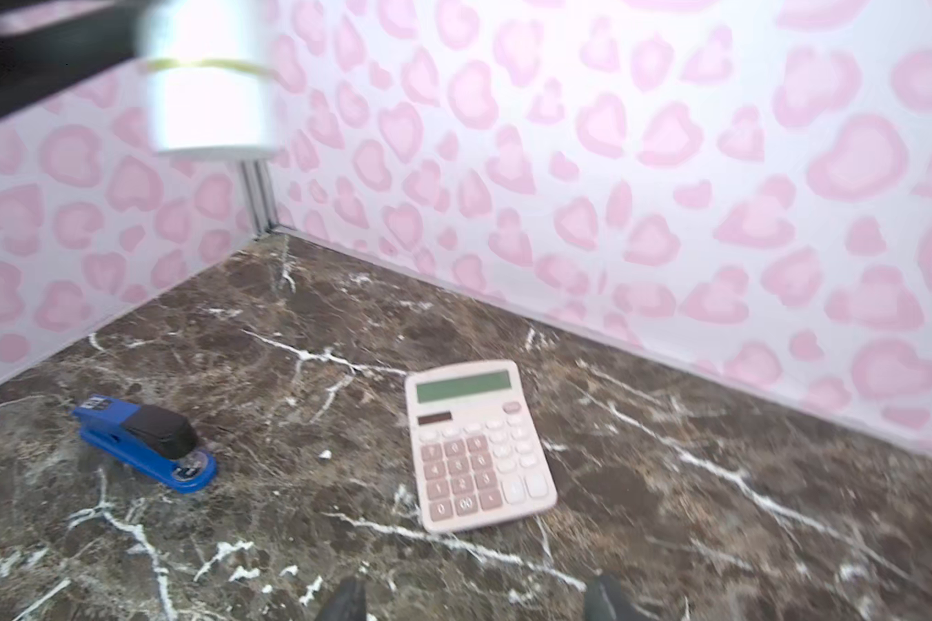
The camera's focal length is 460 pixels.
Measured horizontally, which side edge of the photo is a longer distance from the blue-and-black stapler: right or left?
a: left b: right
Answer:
b
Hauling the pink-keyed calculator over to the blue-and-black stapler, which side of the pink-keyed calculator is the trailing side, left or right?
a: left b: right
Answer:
b
